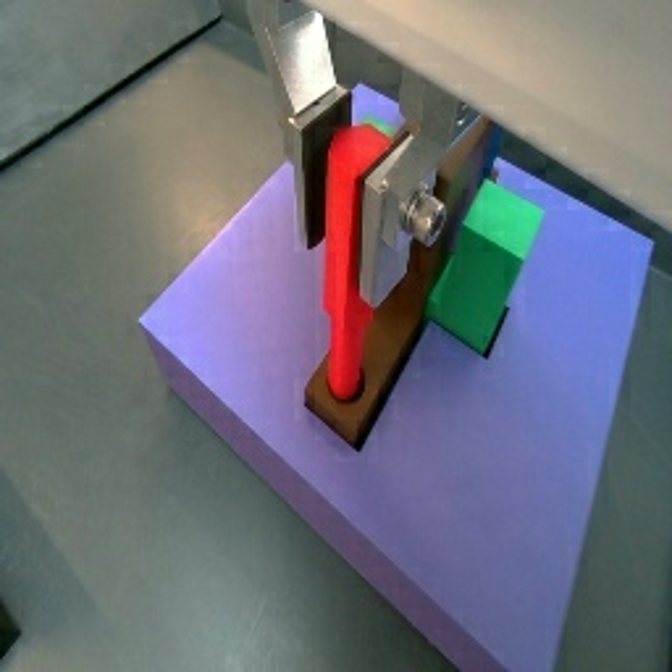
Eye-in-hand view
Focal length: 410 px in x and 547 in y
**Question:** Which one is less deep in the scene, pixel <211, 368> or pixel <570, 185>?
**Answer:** pixel <211, 368>

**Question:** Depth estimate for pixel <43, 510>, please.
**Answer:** about 232mm

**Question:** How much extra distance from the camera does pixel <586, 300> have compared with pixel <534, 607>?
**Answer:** about 74mm

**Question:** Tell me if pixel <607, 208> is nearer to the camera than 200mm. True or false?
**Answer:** false

